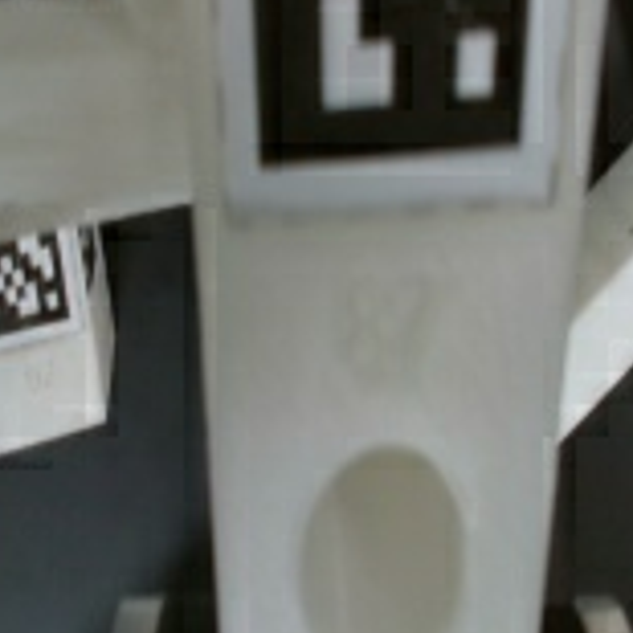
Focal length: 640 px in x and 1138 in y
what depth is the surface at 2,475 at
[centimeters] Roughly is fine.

It's 22 centimeters away.

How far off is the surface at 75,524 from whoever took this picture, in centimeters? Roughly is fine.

Approximately 23 centimeters.

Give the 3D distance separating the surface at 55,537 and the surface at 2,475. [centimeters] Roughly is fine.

Around 2 centimeters.

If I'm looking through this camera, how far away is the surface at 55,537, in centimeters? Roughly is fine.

Depth: 23 centimeters.

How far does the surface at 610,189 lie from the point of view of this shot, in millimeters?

About 219 millimeters from the camera.

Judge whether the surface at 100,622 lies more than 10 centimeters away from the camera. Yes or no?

yes

